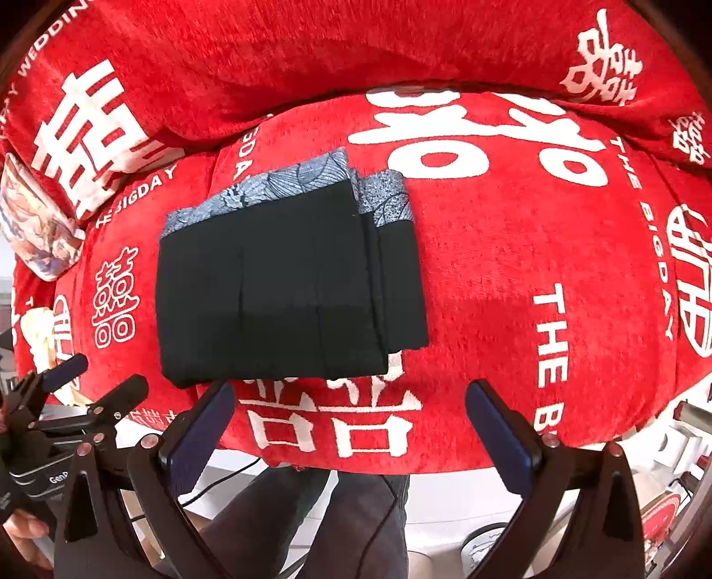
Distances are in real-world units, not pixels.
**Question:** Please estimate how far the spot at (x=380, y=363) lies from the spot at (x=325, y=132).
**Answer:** 0.305 metres.

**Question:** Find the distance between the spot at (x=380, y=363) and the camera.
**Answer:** 0.204 metres.

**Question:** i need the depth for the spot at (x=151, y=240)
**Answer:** 0.374 metres.

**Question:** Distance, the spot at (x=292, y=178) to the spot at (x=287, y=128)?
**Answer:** 0.182 metres.

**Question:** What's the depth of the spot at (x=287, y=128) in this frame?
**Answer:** 0.333 metres.

